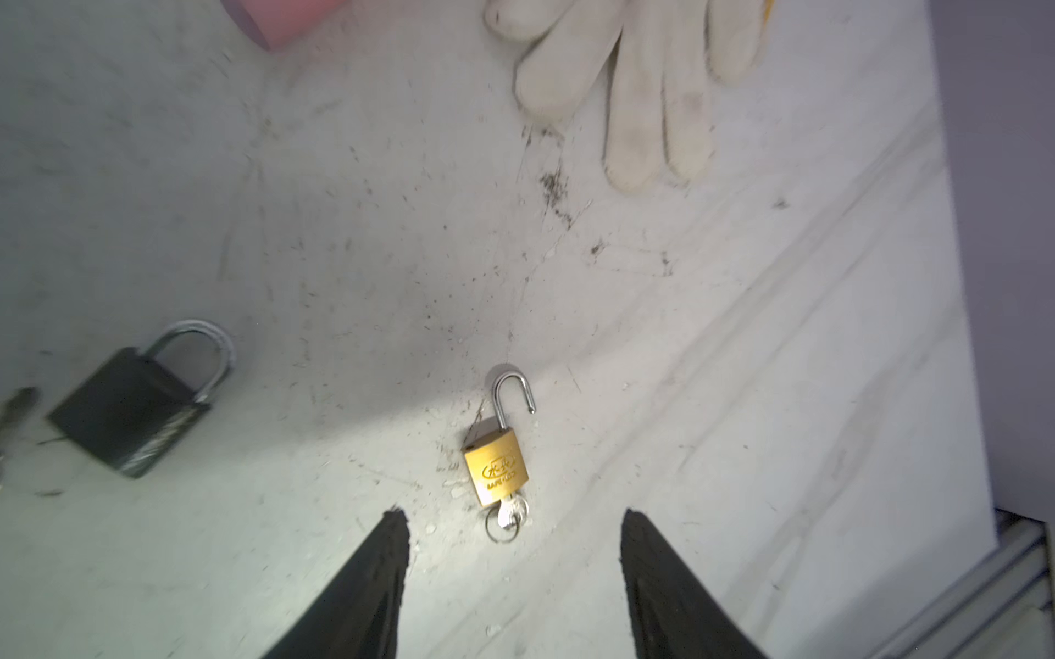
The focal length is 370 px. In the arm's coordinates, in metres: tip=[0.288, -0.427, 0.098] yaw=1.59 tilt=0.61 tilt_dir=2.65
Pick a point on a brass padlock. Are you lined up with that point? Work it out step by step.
Brass padlock: pixel (495, 465)
Going straight down, the gripper lands at: (461, 459)
Offset right in the picture ≈ 0.015 m
Offset up in the picture ≈ -0.003 m
Picture right, in the arm's axes = (cos(yaw), sin(yaw)) = (cos(1.59), sin(1.59)) = (-0.019, 1.000)
Picture up, in the arm's axes = (-sin(yaw), cos(yaw)) = (-1.000, -0.019)
Move = offset right · picture right + offset up · picture up = 0.015 · (-0.019, 1.000) + (-0.003) · (-1.000, -0.019) = (0.003, 0.015) m
New position = tip + move = (0.288, -0.427) + (0.003, 0.015) = (0.291, -0.412) m
Distance to move = √(0.003² + 0.015²) = 0.015 m
Lined up (within 0.02 m)? 0.015 < 0.02, so yes
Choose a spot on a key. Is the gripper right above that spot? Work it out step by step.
Key: pixel (509, 514)
Going straight down, the gripper lands at: (461, 459)
Offset right in the picture ≈ 0.024 m
Offset up in the picture ≈ -0.027 m
Picture right, in the arm's axes = (cos(yaw), sin(yaw)) = (cos(1.59), sin(1.59)) = (-0.019, 1.000)
Picture up, in the arm's axes = (-sin(yaw), cos(yaw)) = (-1.000, -0.019)
Move = offset right · picture right + offset up · picture up = 0.024 · (-0.019, 1.000) + (-0.027) · (-1.000, -0.019) = (0.027, 0.025) m
New position = tip + move = (0.288, -0.427) + (0.027, 0.025) = (0.315, -0.402) m
Distance to move = √(0.027² + 0.025²) = 0.037 m
Lined up (within 0.02 m)? 0.037 ≥ 0.02, so no
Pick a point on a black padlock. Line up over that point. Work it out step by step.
Black padlock: pixel (127, 410)
Going straight down, the gripper lands at: (461, 459)
Offset right in the picture ≈ -0.111 m
Offset up in the picture ≈ 0.027 m
Picture right, in the arm's axes = (cos(yaw), sin(yaw)) = (cos(1.59), sin(1.59)) = (-0.019, 1.000)
Picture up, in the arm's axes = (-sin(yaw), cos(yaw)) = (-1.000, -0.019)
Move = offset right · picture right + offset up · picture up = -0.111 · (-0.019, 1.000) + 0.027 · (-1.000, -0.019) = (-0.025, -0.112) m
New position = tip + move = (0.288, -0.427) + (-0.025, -0.112) = (0.263, -0.539) m
Distance to move = √((-0.025)² + (-0.112)²) = 0.115 m
Lined up to begin with (within 0.02 m)? 0.115 ≥ 0.02, so no
